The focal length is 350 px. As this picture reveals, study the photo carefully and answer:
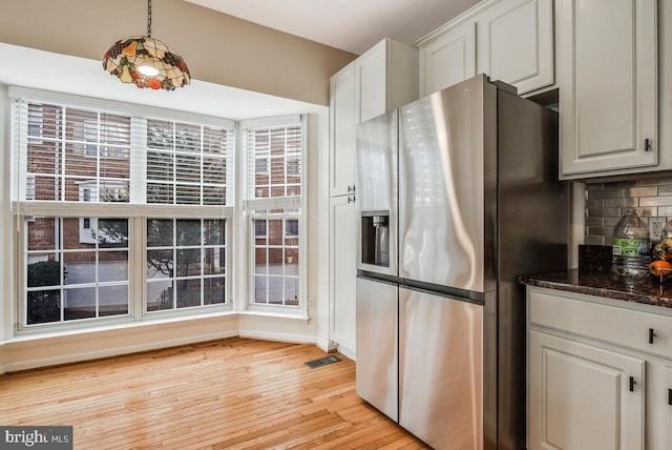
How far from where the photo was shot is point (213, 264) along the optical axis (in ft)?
12.0

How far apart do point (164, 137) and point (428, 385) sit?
10.3ft

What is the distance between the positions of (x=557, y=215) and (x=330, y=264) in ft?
6.00

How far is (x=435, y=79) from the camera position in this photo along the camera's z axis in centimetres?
252

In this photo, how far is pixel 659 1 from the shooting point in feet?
4.93

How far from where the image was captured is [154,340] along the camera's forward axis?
3.27m

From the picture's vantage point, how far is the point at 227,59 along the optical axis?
2750mm

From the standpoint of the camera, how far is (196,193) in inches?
140

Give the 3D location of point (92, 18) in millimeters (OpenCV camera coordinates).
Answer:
(-1597, -1356, 2295)

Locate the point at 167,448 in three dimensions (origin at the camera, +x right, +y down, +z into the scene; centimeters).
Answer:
(-91, 120, 188)

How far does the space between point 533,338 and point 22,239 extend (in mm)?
3730

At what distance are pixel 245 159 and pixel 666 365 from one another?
136 inches

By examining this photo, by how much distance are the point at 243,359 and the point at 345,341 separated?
36.5 inches

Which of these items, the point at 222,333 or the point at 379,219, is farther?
the point at 222,333

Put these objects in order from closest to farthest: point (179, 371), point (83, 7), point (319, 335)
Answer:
point (83, 7) → point (179, 371) → point (319, 335)

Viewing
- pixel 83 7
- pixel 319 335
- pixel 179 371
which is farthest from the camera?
pixel 319 335

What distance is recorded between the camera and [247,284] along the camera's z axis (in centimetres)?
370

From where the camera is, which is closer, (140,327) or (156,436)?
(156,436)

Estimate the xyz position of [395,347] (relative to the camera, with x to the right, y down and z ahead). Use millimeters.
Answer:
(346, 714, 2039)

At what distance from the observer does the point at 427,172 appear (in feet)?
5.94

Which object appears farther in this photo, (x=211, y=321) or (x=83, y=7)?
(x=211, y=321)

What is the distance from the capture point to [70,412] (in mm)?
2223

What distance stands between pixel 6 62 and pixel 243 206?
2.03m
